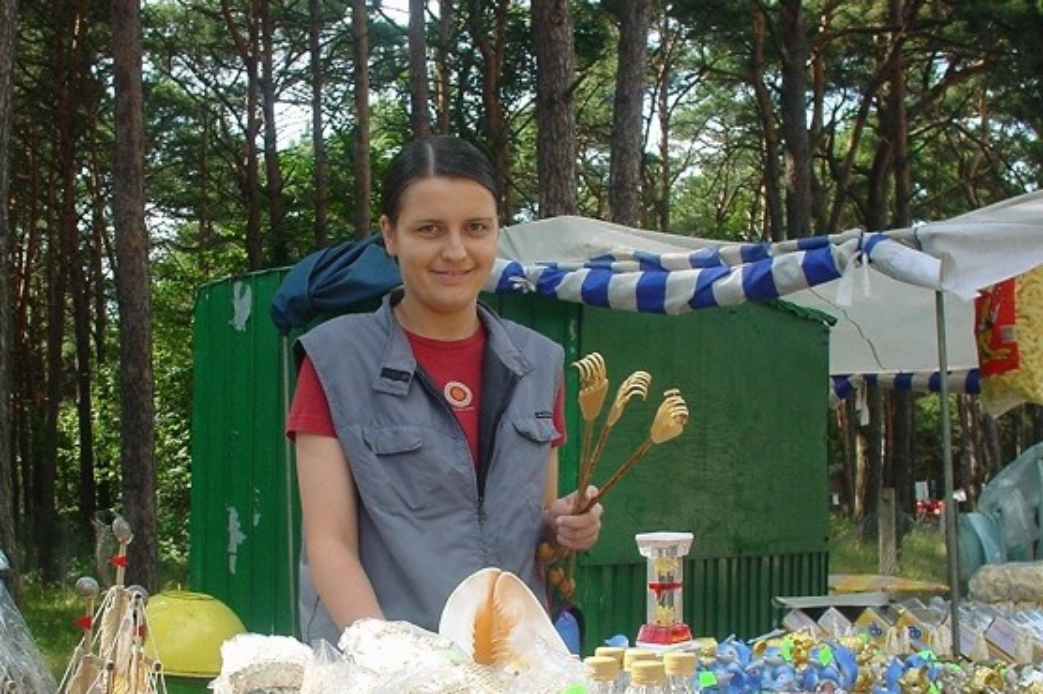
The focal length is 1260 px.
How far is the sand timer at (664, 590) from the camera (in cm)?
292.4
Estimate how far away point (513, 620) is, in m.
1.783
